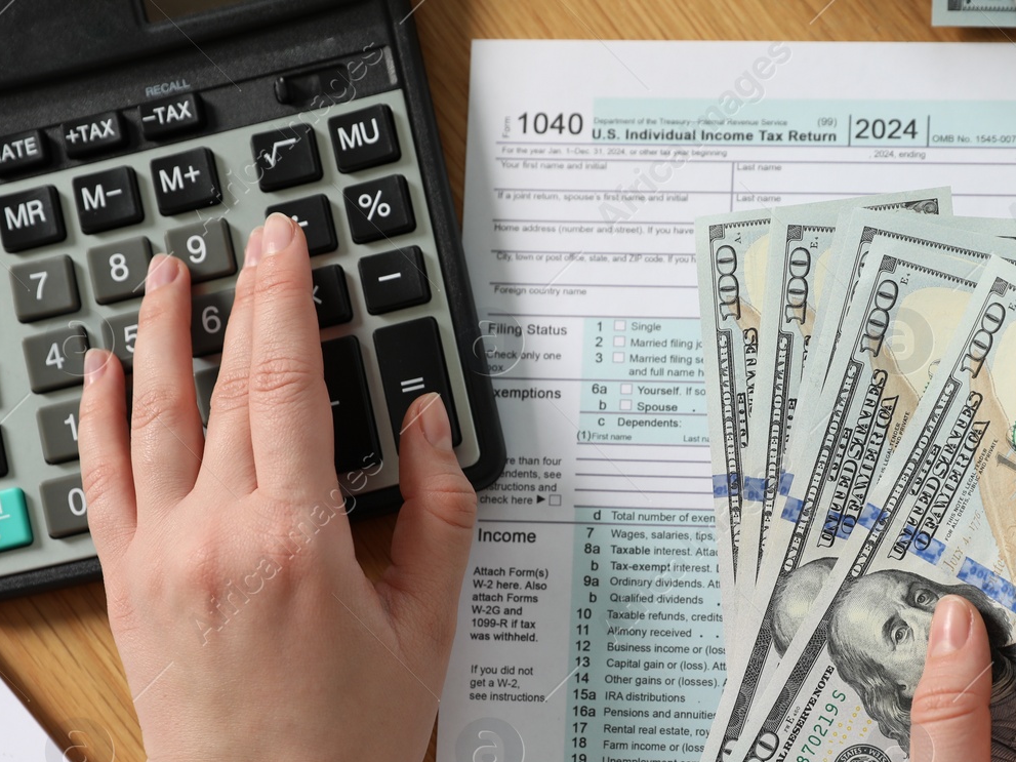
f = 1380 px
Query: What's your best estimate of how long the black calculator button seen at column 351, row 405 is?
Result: ~33mm.
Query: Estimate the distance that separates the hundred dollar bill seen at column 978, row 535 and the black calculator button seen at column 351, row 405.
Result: ~159mm.
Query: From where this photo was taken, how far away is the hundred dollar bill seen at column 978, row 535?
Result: ~337mm.
